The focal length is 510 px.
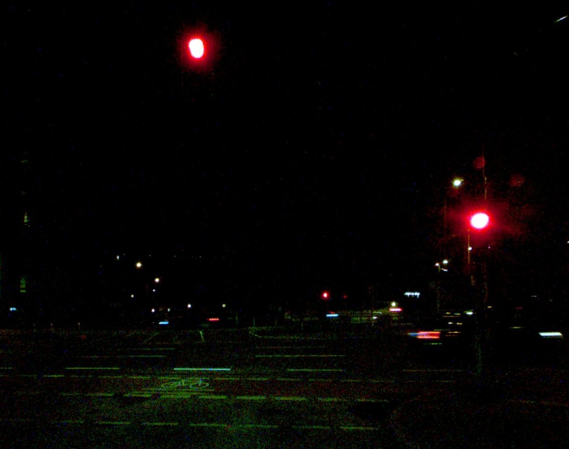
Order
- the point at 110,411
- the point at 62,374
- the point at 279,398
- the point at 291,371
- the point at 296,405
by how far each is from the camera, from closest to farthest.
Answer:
the point at 110,411 → the point at 296,405 → the point at 279,398 → the point at 62,374 → the point at 291,371

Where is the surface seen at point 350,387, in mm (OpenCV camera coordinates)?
(1278, 3214, 10004)

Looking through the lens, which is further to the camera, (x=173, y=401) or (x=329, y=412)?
(x=173, y=401)

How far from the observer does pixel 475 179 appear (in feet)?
31.2

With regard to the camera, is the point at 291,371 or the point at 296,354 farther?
the point at 296,354

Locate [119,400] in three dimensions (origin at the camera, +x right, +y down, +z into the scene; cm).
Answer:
(-283, 296, 812)

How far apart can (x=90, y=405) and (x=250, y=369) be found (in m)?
5.95

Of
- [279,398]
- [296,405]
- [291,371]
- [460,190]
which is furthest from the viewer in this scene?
[460,190]

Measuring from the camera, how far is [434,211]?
53.5 metres

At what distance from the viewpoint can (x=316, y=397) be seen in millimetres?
8874

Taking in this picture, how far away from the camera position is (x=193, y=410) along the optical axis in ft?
24.1

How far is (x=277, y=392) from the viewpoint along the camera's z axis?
9.35m

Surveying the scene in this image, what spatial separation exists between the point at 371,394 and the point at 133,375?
5445 millimetres

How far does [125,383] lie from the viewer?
33.0ft

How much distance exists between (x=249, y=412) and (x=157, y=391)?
8.11 feet

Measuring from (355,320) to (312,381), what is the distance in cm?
2260

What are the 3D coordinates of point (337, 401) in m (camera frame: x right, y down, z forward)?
(0.90, 3.00, 8.57)

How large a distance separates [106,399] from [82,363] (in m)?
6.39

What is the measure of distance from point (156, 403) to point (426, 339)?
9279 millimetres

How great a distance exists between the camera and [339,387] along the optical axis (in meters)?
9.99

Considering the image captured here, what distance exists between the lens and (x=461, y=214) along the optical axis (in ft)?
174

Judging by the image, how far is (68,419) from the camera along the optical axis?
6.43 m

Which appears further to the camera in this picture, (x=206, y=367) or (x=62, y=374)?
(x=206, y=367)
